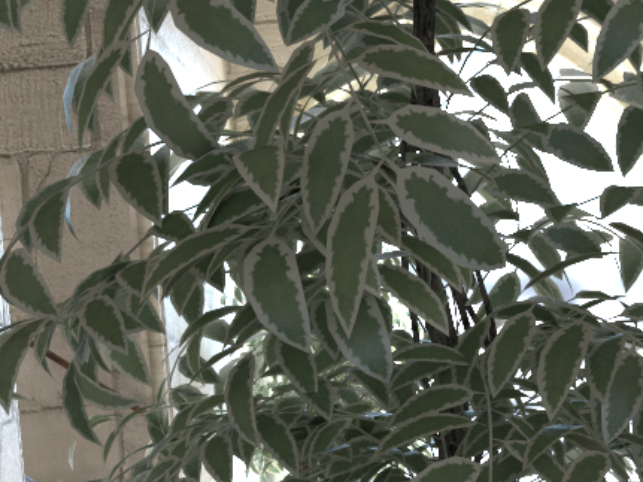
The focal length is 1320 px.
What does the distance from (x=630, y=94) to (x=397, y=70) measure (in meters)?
0.37

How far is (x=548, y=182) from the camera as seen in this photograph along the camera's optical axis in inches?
45.0

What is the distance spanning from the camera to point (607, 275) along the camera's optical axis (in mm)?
7106

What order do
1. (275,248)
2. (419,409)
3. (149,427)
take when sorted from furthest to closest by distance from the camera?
(149,427), (419,409), (275,248)

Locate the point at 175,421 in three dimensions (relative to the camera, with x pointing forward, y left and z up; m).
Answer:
(1.12, 0.12, -0.15)

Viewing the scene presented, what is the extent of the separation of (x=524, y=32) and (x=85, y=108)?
0.95 ft

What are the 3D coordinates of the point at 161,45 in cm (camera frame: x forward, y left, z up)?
(370, 42, 52)

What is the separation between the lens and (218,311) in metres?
1.08

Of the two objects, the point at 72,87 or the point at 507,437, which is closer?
the point at 507,437

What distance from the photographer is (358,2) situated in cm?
104

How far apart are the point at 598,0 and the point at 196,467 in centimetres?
51

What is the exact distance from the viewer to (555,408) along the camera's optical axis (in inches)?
30.3

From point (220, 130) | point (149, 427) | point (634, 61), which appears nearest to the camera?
point (634, 61)

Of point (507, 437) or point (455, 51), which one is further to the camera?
point (455, 51)

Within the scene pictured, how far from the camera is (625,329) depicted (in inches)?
45.9

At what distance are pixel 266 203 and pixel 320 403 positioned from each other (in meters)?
0.20

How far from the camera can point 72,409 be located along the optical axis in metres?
0.89

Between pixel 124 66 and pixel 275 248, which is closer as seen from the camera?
pixel 275 248

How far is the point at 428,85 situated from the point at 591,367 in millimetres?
198

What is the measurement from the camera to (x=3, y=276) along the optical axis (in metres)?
0.87

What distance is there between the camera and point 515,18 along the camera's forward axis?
888 mm

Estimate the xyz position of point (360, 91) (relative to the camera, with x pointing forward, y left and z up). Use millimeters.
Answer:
(1054, -31, 116)
